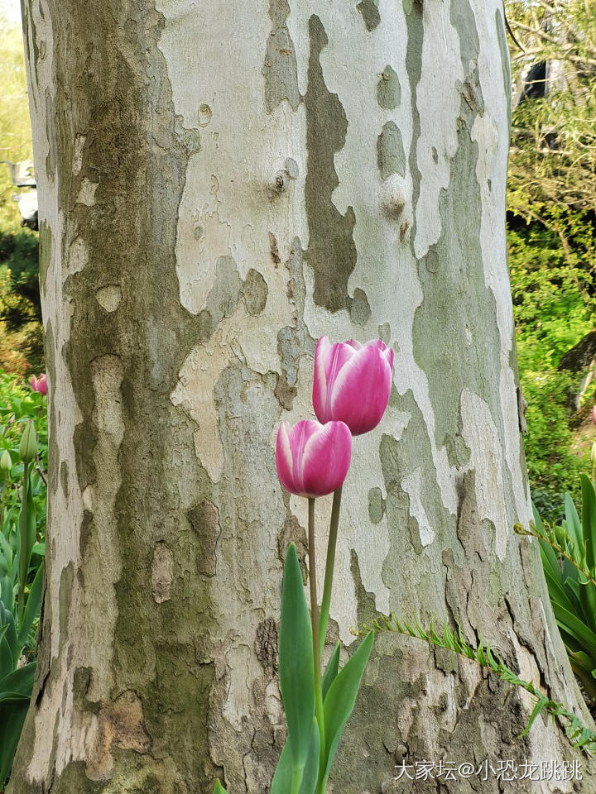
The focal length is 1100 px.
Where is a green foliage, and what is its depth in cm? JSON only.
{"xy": [295, 662], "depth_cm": 78.1}
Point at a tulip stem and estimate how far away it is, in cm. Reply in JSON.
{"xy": [316, 625], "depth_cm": 76.8}
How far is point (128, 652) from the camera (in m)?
1.010
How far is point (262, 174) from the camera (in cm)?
102.8
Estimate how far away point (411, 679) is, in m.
1.030
